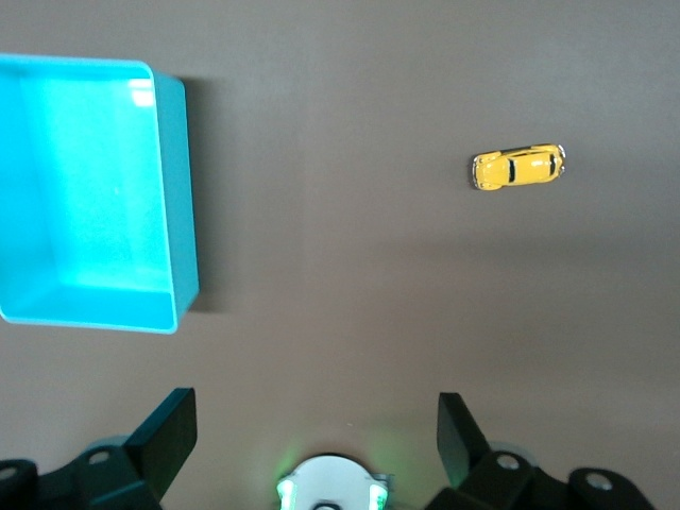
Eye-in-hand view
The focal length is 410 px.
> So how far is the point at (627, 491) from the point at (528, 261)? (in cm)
52.8 centimetres
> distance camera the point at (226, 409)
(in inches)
27.4 inches.
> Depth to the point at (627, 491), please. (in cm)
About 9.3 centimetres.
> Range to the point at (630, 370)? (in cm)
It's roughly 62.8 centimetres from the lens.
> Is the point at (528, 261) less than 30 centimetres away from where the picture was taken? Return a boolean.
false
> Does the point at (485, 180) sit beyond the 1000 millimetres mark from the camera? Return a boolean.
false
